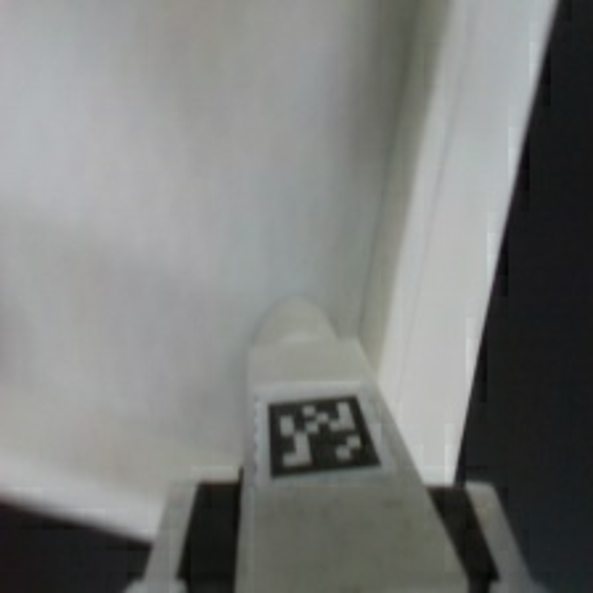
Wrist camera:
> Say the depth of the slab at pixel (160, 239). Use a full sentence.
In this image, the depth of the slab at pixel (160, 239) is roughly 13.5cm.
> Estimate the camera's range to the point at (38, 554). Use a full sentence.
Looking through the camera, the point at (38, 554) is about 14.6cm away.
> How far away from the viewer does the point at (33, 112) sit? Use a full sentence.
From the lens, the point at (33, 112) is about 12.6cm away.
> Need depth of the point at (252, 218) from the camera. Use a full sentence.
In this image, the depth of the point at (252, 218) is roughly 13.7cm.
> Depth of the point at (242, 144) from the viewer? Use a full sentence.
The range from the camera to the point at (242, 144) is 13.3cm.
